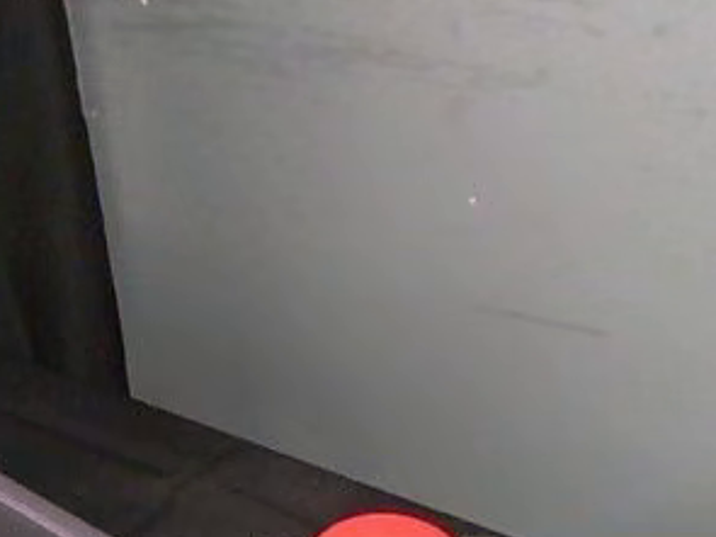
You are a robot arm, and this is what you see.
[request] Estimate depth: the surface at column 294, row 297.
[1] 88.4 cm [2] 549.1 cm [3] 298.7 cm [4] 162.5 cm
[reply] 1
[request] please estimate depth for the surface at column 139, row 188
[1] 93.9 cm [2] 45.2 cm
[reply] 1
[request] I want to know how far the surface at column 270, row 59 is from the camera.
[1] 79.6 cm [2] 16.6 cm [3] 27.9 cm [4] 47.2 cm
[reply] 1
